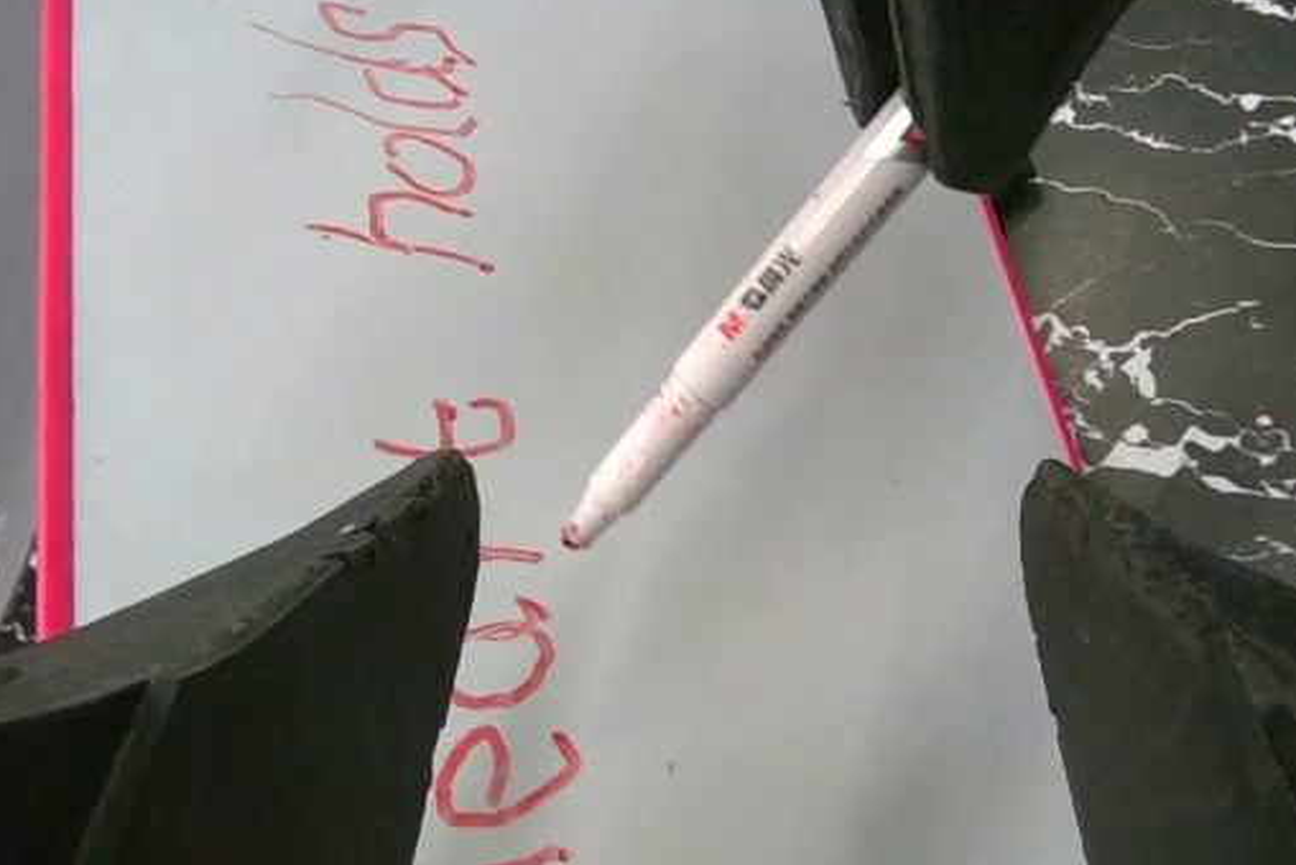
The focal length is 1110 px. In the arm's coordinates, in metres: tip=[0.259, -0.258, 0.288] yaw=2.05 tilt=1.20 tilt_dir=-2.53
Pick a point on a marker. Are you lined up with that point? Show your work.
Marker: pixel (876, 172)
Spot straight below the gripper: (966, 591)
Offset right in the picture: about 0.021 m, after correcting for the viewing angle (in raw pixels, the point is left of the landing spot)
Offset up in the picture: about 0.040 m
Picture right, in the arm's axes = (cos(yaw), sin(yaw)) = (cos(2.05), sin(2.05)) = (-0.461, 0.887)
Picture up, in the arm's axes = (-sin(yaw), cos(yaw)) = (-0.887, -0.461)
Move = offset right * picture right + offset up * picture up = 0.021 * (-0.461, 0.887) + 0.040 * (-0.887, -0.461) = (-0.045, 0.000) m
New position = tip + move = (0.259, -0.258) + (-0.045, 0.000) = (0.214, -0.258) m
Length of the move = sqrt((-0.045)^2 + 0.000^2) = 0.045 m
Lined up (within 0.02 m)? 0.045 >= 0.02, so no
